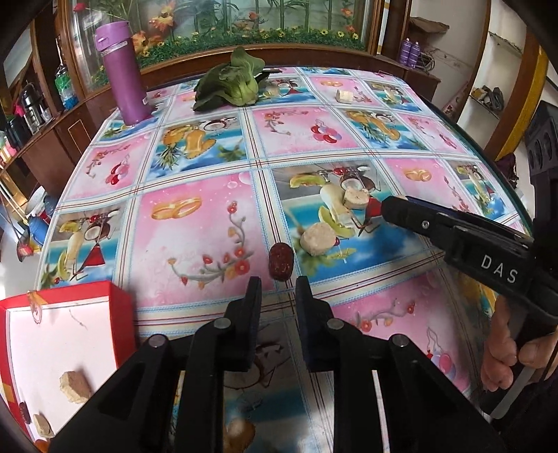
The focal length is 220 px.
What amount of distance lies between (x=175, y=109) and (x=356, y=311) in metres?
0.412

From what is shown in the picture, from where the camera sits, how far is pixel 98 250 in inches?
6.41

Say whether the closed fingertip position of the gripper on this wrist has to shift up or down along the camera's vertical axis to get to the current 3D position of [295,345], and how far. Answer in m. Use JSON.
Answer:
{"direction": "down", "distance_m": 0.043}

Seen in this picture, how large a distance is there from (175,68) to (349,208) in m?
1.149

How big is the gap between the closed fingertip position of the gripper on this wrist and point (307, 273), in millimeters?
37

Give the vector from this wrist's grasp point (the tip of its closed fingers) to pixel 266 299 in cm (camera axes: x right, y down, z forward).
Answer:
(-0.7, 1.5, 1.7)

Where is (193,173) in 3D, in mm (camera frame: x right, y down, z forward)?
(-92, -61, 217)

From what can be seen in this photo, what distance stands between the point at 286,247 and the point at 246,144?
0.155 meters

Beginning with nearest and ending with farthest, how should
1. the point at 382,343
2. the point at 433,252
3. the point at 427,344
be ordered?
the point at 382,343 → the point at 427,344 → the point at 433,252

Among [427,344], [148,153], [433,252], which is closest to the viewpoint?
[427,344]

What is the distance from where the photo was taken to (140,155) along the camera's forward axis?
9.53 inches

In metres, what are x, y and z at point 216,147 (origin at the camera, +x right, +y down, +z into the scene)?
(-0.074, -0.101, 0.243)

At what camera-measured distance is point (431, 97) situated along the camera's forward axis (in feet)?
3.525

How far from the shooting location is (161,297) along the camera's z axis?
144mm

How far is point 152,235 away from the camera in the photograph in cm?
17.5

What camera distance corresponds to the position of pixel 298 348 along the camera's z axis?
12.7cm

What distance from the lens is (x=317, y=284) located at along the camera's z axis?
0.154 metres

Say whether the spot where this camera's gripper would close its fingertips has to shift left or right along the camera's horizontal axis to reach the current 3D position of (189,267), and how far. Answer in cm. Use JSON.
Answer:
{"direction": "left", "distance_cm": 6.9}

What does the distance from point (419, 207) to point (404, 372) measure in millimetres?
102

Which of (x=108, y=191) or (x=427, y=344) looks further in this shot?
(x=108, y=191)

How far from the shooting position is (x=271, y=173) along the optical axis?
216 mm

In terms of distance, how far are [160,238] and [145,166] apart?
121 millimetres

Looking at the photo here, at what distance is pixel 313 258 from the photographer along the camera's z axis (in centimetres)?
16.6

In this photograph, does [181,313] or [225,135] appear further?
[225,135]

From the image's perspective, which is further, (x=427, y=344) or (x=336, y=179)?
(x=336, y=179)

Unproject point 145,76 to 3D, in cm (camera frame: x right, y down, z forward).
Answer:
(-68.1, -79.2, 73.8)

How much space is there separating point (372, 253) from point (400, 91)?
503 mm
